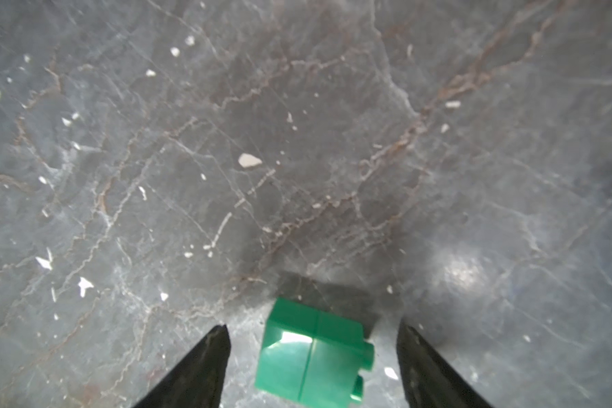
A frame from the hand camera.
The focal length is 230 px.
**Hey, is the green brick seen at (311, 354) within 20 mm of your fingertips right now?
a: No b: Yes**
b

